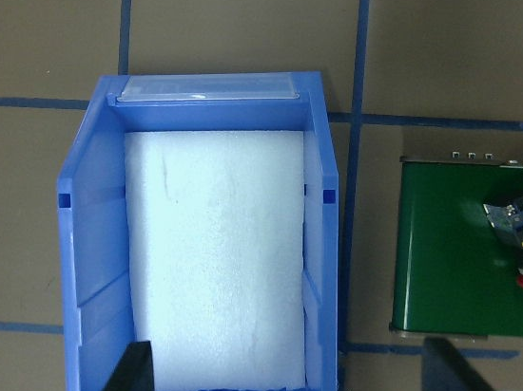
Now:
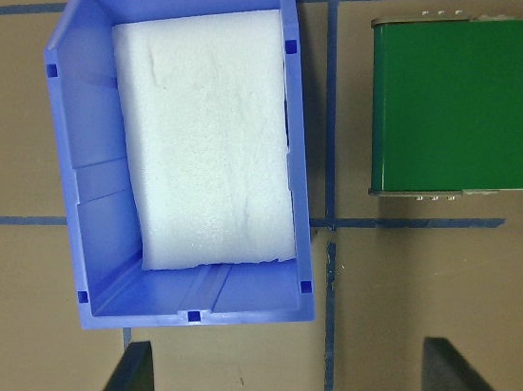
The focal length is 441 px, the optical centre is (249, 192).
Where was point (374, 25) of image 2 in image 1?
[403, 161]
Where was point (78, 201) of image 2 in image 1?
[80, 342]
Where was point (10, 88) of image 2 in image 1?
[4, 183]
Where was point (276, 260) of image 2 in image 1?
[283, 389]
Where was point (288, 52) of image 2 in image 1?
[326, 202]
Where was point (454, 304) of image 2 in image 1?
out of view
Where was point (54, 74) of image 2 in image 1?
[67, 204]
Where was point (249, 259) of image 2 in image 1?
[255, 388]
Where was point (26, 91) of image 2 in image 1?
[21, 187]
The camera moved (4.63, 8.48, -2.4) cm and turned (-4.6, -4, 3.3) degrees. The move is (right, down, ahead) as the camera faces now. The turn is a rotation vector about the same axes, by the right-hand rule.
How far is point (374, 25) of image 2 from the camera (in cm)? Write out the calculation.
Same point in image 1: (403, 161)
Lens distortion: small
Corrected for the turn = (403, 161) rotated by (4.6, 4, -3.3) degrees = (437, 114)
Disparity in y = 114 - 25 = 89 px
Pixels from centre = 114 - 192 = -78 px
Depth = (focal length * move down - pixels from centre * move ahead) / disparity = (441 * 8.48 - (-78) * (-2.4)) / 89 = (3739.68 - 187.2) / 89 = 3552.48 / 89 = 39.9 cm
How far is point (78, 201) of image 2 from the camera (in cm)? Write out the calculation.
Same point in image 1: (80, 342)
Lens distortion: small
Corrected for the turn = (80, 342) rotated by (4.6, 4, -3.3) degrees = (125, 309)
Disparity in y = 309 - 201 = 108 px
Pixels from centre = 309 - 192 = 117 px
Depth = (focal length * move down - pixels from centre * move ahead) / disparity = (441 * 8.48 - 117 * (-2.4)) / 108 = (3739.68 - (-280.8)) / 108 = 4020.48 / 108 = 37.2 cm
